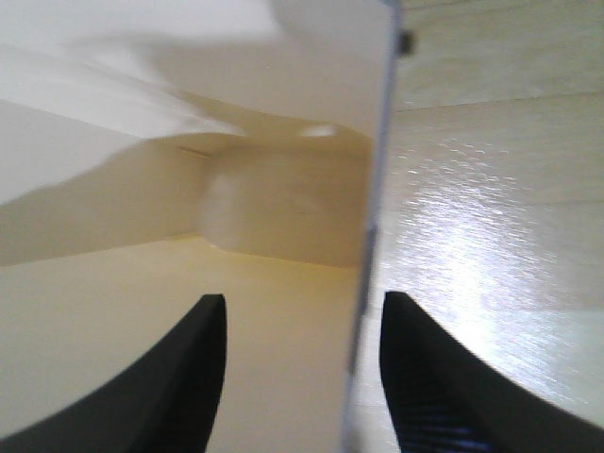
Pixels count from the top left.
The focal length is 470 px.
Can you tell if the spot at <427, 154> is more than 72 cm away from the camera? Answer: no
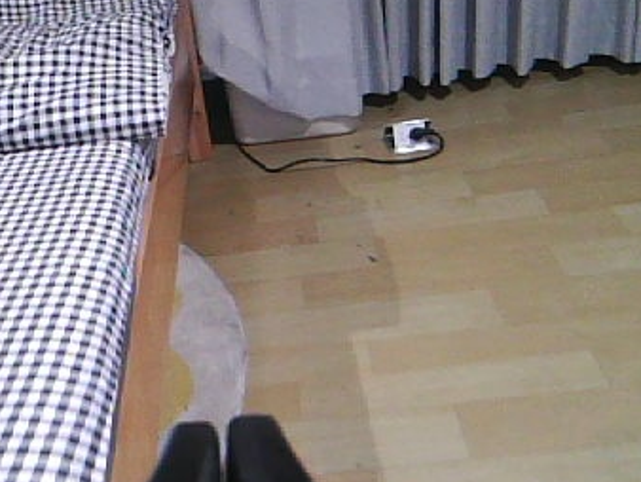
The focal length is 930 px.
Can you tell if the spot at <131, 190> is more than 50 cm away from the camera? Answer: yes
